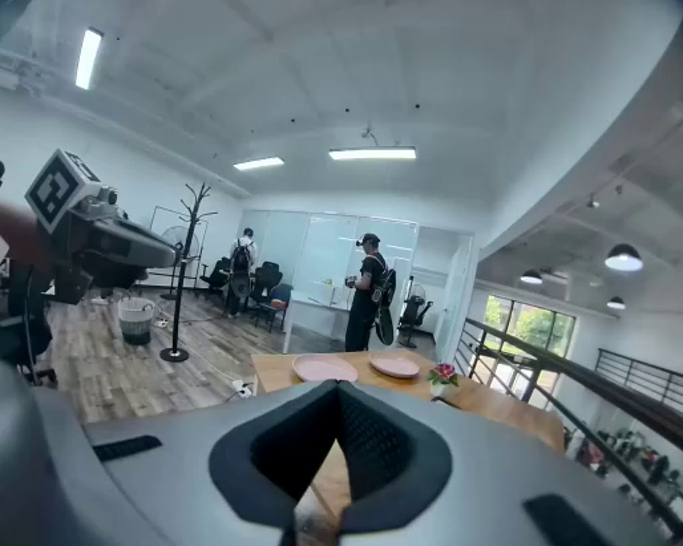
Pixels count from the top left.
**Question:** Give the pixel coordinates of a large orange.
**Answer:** no large orange in view

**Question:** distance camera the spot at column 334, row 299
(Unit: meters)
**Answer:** 2.59 m

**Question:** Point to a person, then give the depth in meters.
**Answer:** column 368, row 290, 2.23 m

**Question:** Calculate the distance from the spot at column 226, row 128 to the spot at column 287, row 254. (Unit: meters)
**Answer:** 2.86 m

